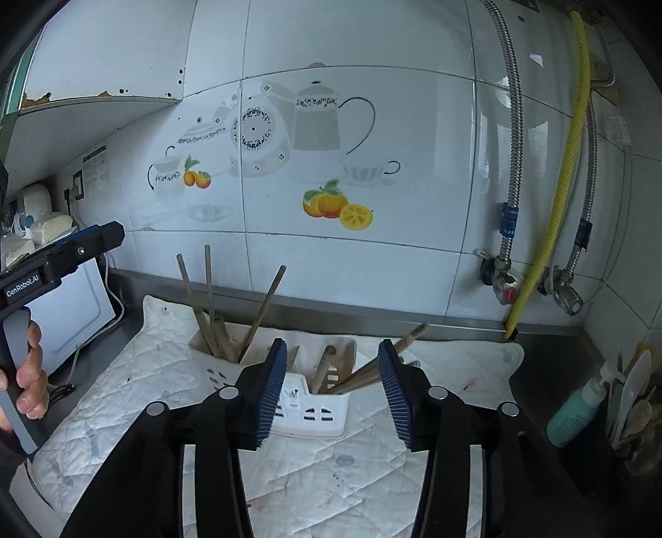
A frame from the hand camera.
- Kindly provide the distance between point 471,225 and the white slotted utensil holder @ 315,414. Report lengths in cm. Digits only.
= 32
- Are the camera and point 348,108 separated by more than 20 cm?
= Yep
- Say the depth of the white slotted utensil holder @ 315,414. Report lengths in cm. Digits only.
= 28
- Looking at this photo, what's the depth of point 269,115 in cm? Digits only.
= 30
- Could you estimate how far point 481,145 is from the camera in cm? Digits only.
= 26
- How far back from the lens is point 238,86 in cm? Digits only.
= 28
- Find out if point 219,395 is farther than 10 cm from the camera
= Nope
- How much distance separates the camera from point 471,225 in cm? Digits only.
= 31
